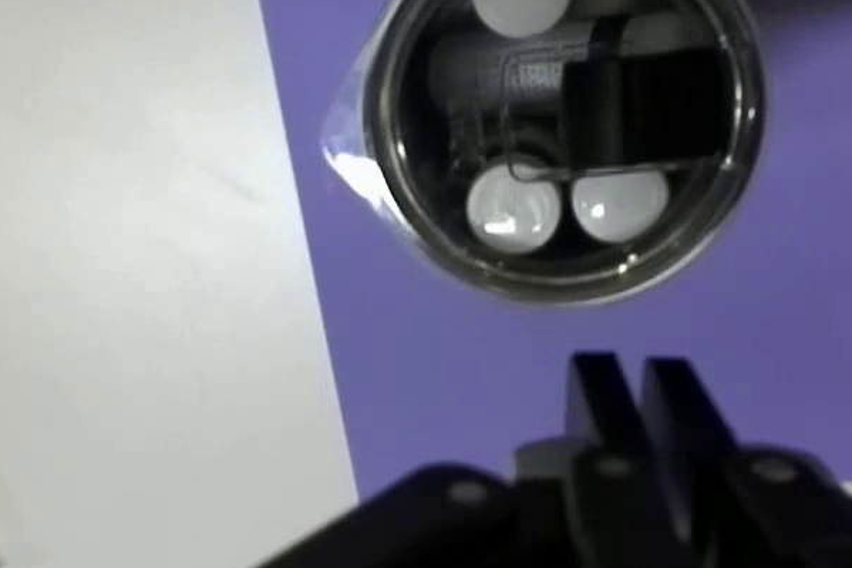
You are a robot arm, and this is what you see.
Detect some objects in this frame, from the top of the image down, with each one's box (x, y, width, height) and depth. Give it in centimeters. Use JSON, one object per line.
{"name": "black plastic object", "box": [560, 48, 173, 124], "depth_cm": 22.3}
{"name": "white ball", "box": [467, 159, 96, 96], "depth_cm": 23.5}
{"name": "white ball", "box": [570, 169, 100, 74], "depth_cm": 23.3}

